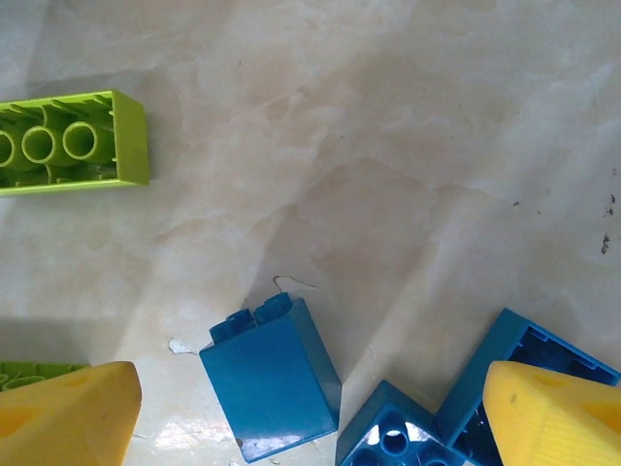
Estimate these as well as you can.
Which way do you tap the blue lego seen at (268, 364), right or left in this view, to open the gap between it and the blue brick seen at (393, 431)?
Left
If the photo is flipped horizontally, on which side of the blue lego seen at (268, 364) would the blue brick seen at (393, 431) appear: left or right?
Left
